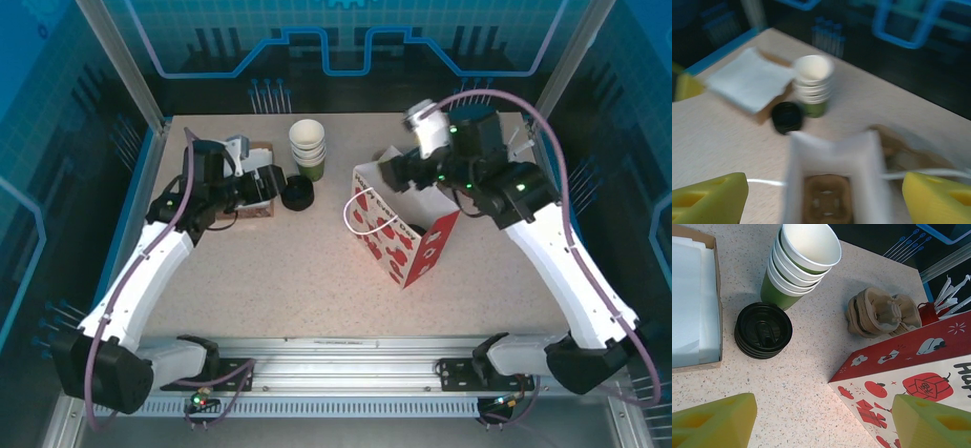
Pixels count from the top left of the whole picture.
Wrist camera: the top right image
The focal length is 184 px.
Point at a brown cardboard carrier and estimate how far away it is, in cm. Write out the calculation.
Pixel: (825, 198)
Edge pixels: (804, 199), (851, 199)
Size in pixels = 851 - 804 = 47 px
True size: about 10.1 cm
Depth = focal length * true size / size in pixels = 184 * 10.1 / 47 = 39.5 cm
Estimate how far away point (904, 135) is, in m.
0.515
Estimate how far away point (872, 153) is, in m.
0.220
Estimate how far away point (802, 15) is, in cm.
66.2
